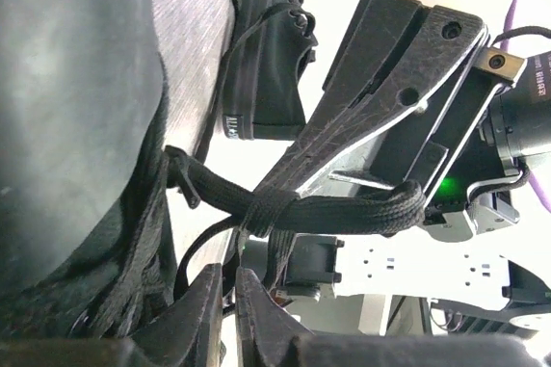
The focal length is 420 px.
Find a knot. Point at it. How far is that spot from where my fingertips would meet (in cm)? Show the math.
Where the fingertips would meet: at (223, 271), depth ≈ 14.9 cm
Knot: at (271, 201), depth ≈ 15.0 cm
Forward = object depth - fingertip depth = 15.0 - 14.9 = 0.1 cm
Right of the fingertips ≈ 1.7 cm
Down from the fingertips ≈ -2.5 cm
Straight-line distance = sqrt(forward^2 + right^2 + down^2) = sqrt(0.1^2 + 1.7^2 + (-2.5)^2) = 3.0 cm
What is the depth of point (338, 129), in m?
0.166
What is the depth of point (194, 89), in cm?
27.2
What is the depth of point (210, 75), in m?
0.309
